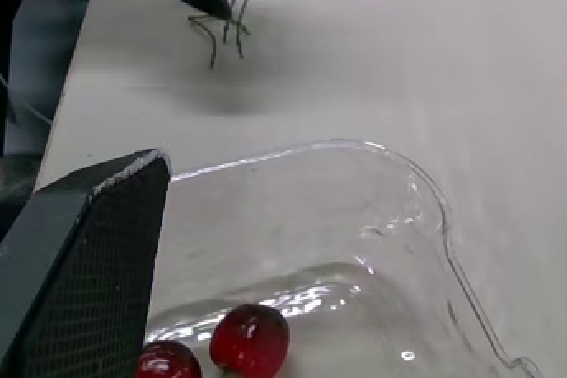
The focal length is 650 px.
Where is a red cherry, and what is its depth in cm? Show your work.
Location: (251, 337)
Edges: (218, 326), (285, 354)
Size in pixels = √((285 − 218)² + (354 − 326)²) = 73 px
Real size ≈ 2.9 cm
Depth = focal length × real size / size in pixels = 650 × 2.9 / 73 = 25.8 cm
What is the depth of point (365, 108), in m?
0.364
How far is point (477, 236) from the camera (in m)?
0.310
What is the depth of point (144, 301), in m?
0.088
